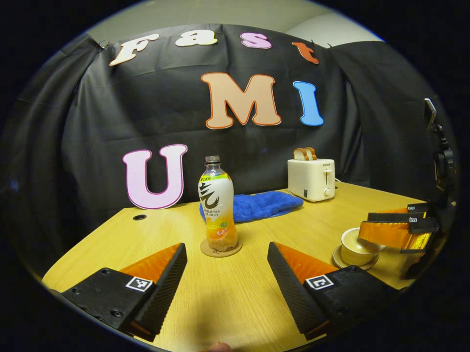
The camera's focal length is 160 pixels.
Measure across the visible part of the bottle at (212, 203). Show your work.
Real span: about 5.1 cm
Endpoints: (201, 205), (232, 202)
Span in pixels = sqrt((232 - 201)^2 + (205 - 202)^2) = 31 px
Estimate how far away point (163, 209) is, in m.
0.56
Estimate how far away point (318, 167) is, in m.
0.45
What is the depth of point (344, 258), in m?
0.15
